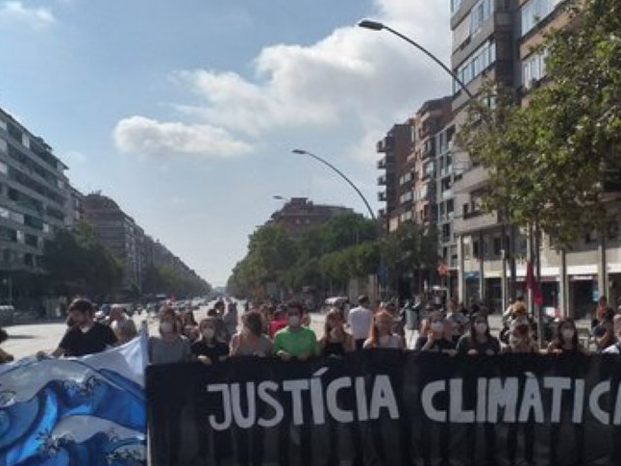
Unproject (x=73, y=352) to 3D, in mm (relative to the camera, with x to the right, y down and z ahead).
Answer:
(-2709, 1370, 12444)

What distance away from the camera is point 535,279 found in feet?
100

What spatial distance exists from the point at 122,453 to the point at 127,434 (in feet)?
0.65

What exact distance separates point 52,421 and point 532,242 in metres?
24.2

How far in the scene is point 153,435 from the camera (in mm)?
10798

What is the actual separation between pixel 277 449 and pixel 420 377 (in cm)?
165

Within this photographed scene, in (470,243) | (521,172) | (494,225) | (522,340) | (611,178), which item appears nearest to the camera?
(522,340)

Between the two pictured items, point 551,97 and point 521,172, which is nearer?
point 551,97

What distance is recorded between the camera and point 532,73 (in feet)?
168

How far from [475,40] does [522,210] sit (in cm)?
3691

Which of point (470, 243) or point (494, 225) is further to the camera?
point (470, 243)

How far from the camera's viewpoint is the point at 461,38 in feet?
229

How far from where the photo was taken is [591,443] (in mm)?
11156

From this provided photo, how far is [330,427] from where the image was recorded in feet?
36.1

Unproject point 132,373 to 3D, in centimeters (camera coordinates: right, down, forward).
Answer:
(-178, 139, 1083)

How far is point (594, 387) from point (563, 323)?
238cm

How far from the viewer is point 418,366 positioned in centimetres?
1125

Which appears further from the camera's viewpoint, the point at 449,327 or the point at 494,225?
the point at 494,225

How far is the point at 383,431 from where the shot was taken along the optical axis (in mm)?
11035

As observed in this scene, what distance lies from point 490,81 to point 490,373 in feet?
84.8

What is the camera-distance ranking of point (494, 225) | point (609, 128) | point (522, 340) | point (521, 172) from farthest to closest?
point (494, 225) > point (521, 172) > point (609, 128) > point (522, 340)

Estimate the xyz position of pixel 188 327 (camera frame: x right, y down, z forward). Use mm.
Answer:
(-2155, 1682, 19309)

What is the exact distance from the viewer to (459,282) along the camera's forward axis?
78.2m
